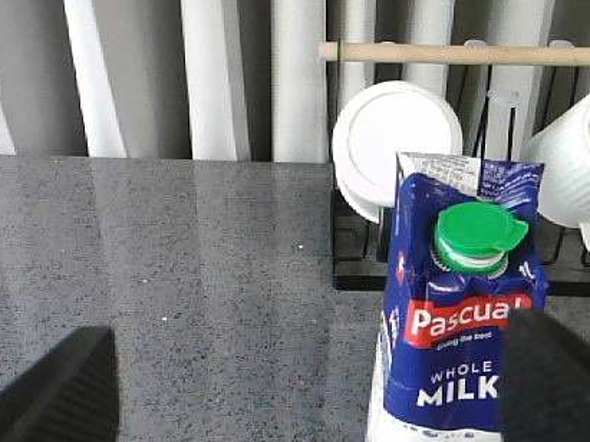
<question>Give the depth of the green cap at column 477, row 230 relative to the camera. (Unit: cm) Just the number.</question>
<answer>27.7</answer>
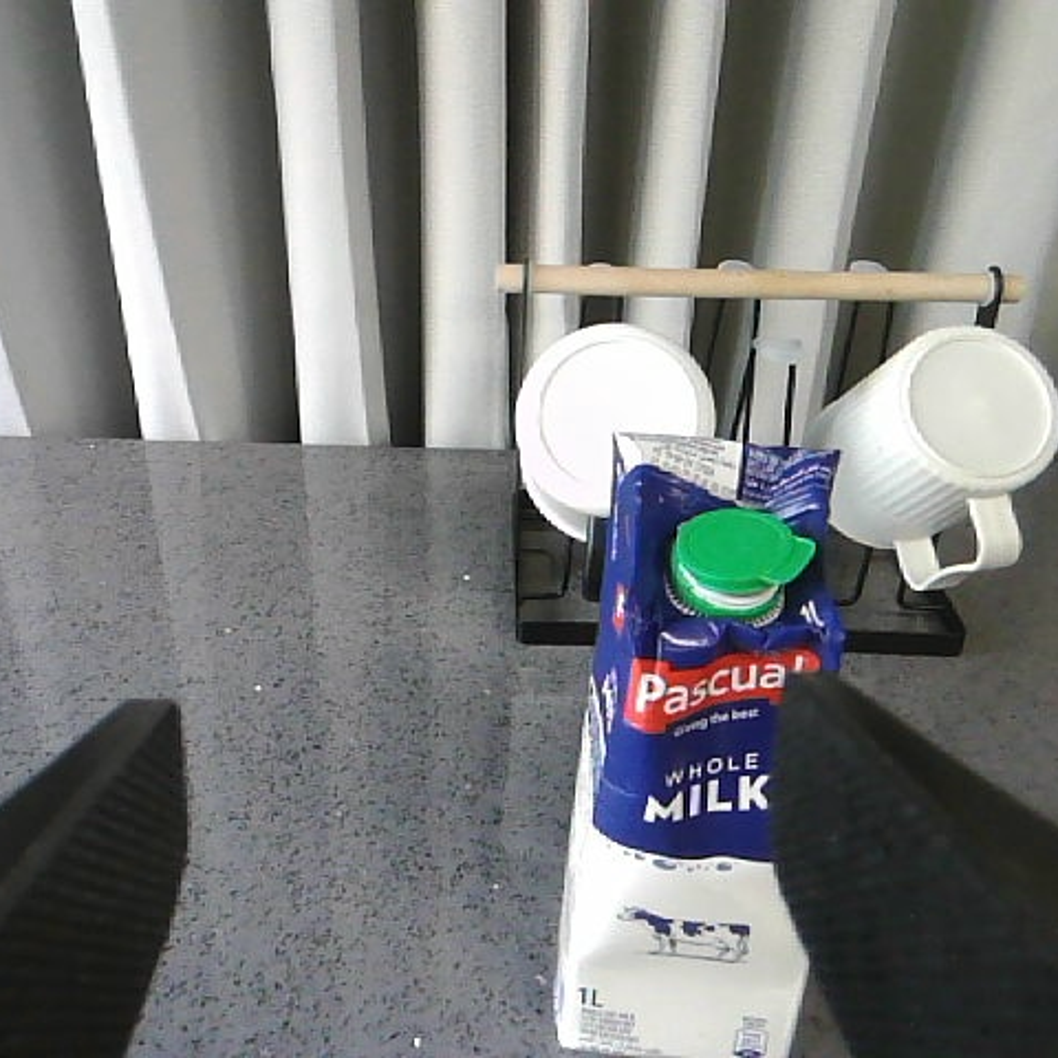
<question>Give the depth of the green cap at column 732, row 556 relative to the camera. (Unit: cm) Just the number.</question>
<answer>27.6</answer>
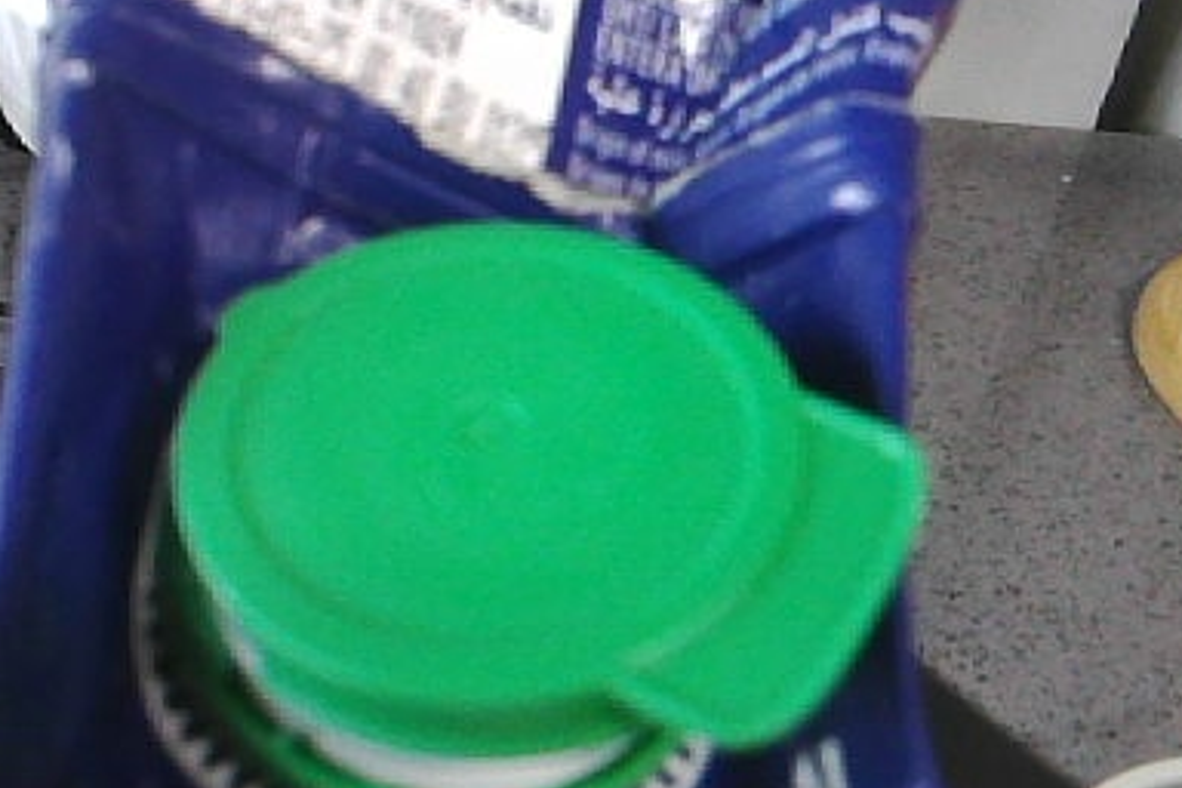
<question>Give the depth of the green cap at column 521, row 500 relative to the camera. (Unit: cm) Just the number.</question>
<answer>7.0</answer>
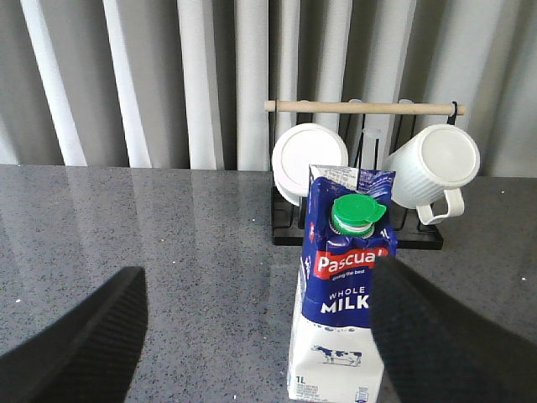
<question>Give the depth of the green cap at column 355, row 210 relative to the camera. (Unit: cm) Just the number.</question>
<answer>27.7</answer>
